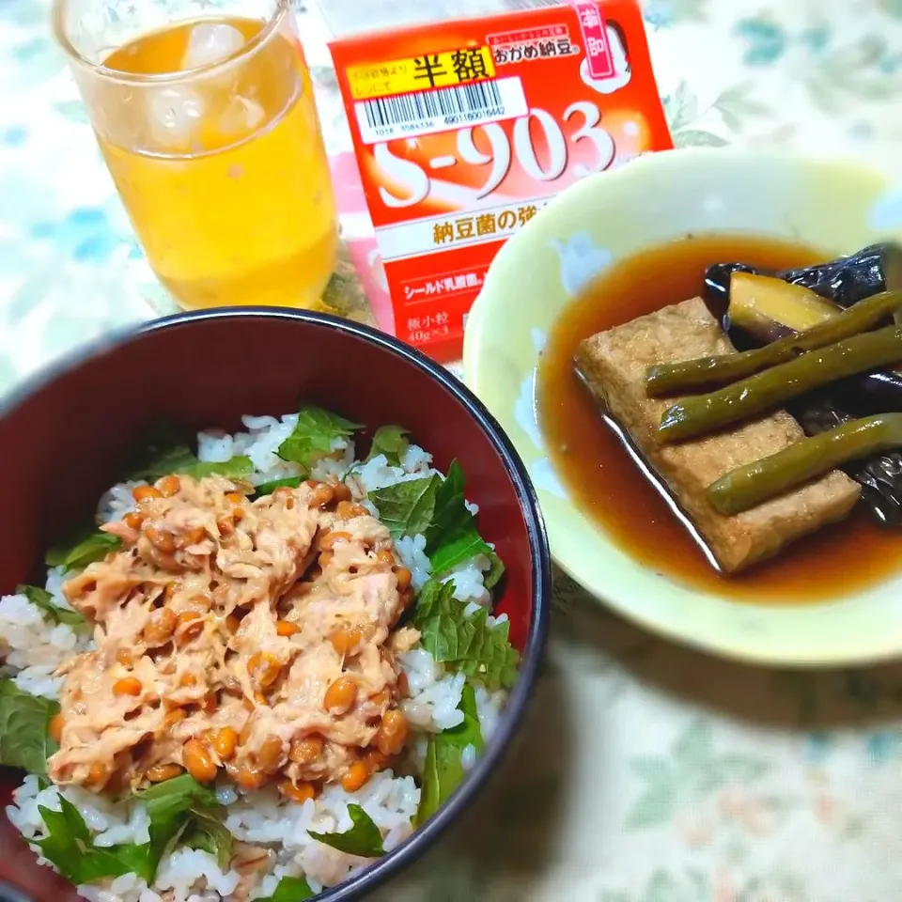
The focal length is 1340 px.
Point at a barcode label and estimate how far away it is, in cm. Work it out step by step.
Position in the image: (441, 110)
Edge pixels: (358, 123), (525, 97)
Span in pixels = sqrt((525 - 358)**2 + (123 - 97)**2) = 169 px
True span ~ 5.4 cm
Distance = focal length * true span / span in pixels = 1340 * 5.4 / 169 = 42.8 cm
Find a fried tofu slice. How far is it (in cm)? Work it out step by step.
Position in the image: (709, 453)
Edge pixels: (611, 329), (794, 540)
Span in pixels = sqrt((794 - 611)**2 + (540 - 329)**2) = 279 px
True span ~ 8.4 cm
Distance = focal length * true span / span in pixels = 1340 * 8.4 / 279 = 40.3 cm
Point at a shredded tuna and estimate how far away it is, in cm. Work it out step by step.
Position in the image: (235, 643)
Edge pixels: (63, 722), (398, 569)
Span in pixels = sqrt((398 - 63)**2 + (722 - 569)**2) = 368 px
True span ~ 9.1 cm
Distance = focal length * true span / span in pixels = 1340 * 9.1 / 368 = 33.1 cm
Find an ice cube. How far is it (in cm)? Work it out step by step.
Position in the image: (211, 44)
Edge pixels: (181, 58), (240, 32)
Span in pixels = sqrt((240 - 181)**2 + (58 - 32)**2) = 64 px
True span ~ 1.9 cm
Distance = focal length * true span / span in pixels = 1340 * 1.9 / 64 = 39.8 cm
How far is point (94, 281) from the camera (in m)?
0.46
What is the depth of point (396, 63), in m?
0.42
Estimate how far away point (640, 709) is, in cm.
36.5
